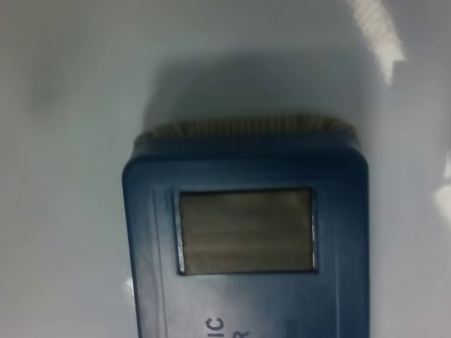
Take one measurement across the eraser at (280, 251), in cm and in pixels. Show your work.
True span ≈ 5.5 cm
Edge pixels: (131, 253), (367, 251)
Span in the image = √((367 − 131)² + (253 − 251)²) = 236 px
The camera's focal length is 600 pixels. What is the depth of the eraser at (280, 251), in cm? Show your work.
Distance = focal length × true span ÷ span in the image = 600 × 5.5 ÷ 236 = 14.0 cm
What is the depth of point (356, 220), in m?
0.14
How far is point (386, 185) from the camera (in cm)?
16.1
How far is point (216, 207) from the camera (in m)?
0.14
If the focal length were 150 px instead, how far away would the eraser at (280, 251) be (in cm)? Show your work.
Distance = focal length × true span ÷ span in the image = 150 × 5.5 ÷ 236 = 3.5 cm
